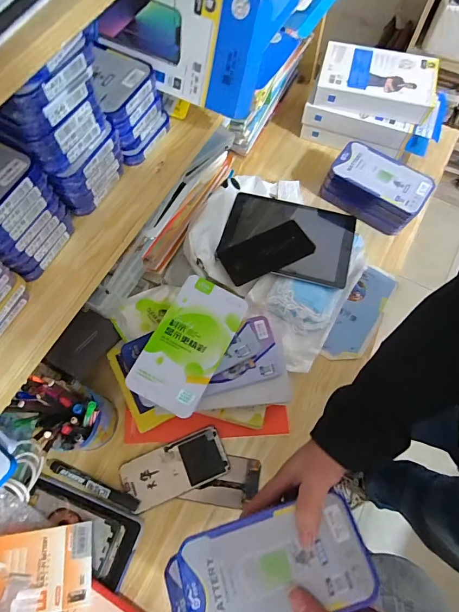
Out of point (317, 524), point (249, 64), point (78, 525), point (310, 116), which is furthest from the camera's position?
point (310, 116)

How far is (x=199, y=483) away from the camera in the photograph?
56.3cm

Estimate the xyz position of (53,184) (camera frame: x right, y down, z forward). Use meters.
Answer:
(-0.191, -0.131, 0.398)

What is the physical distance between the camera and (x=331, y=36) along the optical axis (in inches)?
66.62

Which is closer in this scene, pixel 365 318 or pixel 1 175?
pixel 1 175

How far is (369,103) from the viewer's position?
707 mm

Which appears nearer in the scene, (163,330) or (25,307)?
(25,307)

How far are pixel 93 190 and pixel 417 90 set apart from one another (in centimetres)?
63.2

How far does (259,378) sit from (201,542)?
244 mm

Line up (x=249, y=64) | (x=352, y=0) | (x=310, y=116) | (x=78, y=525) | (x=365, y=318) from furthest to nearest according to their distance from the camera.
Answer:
1. (x=352, y=0)
2. (x=310, y=116)
3. (x=365, y=318)
4. (x=78, y=525)
5. (x=249, y=64)

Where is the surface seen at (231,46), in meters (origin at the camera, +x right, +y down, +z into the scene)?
(0.002, -0.296, 0.419)

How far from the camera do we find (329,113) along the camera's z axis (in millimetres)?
741

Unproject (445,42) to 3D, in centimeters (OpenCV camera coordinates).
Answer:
(71.5, -87.3, 121.8)

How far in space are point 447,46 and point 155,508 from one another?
1589 millimetres

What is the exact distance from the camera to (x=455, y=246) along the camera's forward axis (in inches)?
60.70

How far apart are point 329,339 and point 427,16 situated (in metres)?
1.194

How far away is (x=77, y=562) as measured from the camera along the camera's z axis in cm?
48.5

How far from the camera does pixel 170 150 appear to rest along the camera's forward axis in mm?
501

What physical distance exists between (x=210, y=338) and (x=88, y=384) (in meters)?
0.229

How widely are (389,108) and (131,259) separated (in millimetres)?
567

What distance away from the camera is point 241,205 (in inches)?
33.56

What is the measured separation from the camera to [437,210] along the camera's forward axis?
1.603m

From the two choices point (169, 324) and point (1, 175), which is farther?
point (169, 324)
